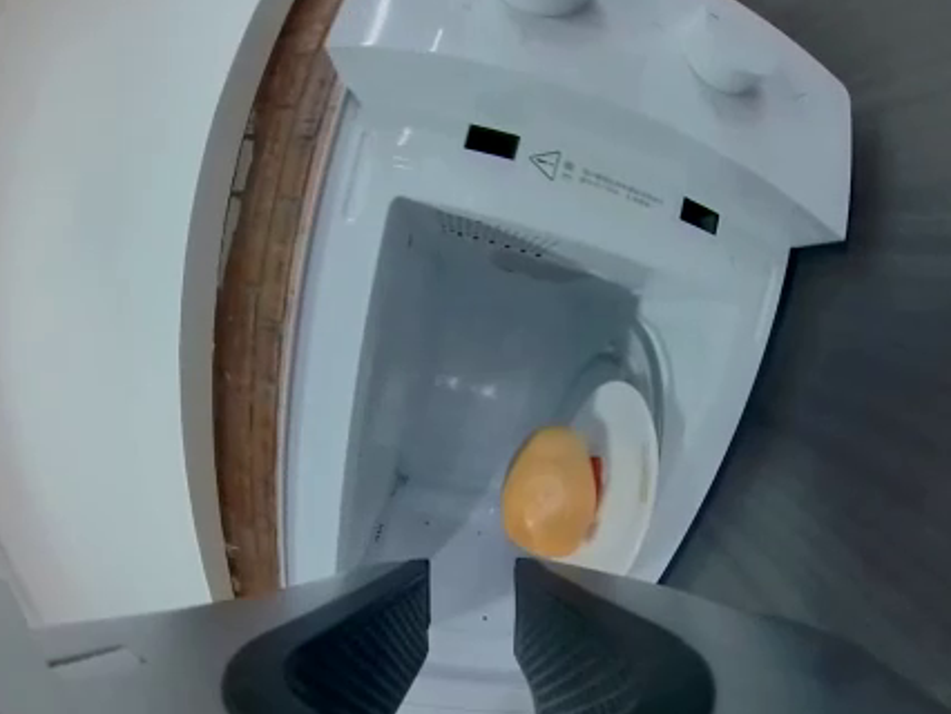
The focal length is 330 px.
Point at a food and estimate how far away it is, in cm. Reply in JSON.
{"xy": [545, 487], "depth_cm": 21.1}
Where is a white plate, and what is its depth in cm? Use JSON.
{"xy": [628, 465], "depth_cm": 19.9}
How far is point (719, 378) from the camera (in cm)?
16.0
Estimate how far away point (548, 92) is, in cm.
10.8
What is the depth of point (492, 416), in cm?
40.0
